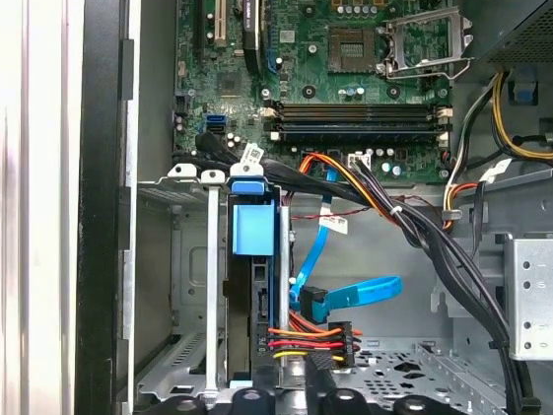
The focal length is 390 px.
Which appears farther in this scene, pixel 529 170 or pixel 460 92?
pixel 460 92

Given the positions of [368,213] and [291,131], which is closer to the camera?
[291,131]

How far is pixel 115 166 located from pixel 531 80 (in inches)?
14.27

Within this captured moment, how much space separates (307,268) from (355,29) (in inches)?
8.66

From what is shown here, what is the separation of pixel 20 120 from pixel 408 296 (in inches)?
15.96

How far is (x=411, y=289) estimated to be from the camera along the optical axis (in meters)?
0.358

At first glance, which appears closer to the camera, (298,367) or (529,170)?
(298,367)

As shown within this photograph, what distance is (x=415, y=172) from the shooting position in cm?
34.7

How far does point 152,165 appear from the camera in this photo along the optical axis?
278 millimetres

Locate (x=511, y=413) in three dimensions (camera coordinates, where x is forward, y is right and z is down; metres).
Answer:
(0.211, 0.128, 0.112)

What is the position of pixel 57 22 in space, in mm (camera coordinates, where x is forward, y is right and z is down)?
(379, -214, -182)

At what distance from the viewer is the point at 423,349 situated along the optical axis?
0.320m

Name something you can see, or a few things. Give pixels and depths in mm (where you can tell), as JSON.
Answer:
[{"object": "light blue flat data cable", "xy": [347, 296]}, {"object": "grey metal drive cage", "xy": [184, 275], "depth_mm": 355}]

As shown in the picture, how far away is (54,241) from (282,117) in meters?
0.243

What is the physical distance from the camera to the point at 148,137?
0.267 meters

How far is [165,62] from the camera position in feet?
1.028

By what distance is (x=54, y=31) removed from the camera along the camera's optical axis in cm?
37.9

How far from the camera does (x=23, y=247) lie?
0.364m
